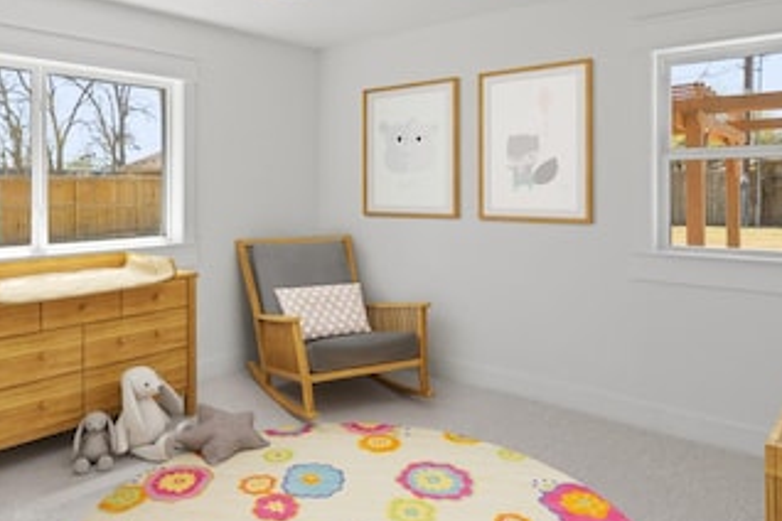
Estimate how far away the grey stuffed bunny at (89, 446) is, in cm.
301.4
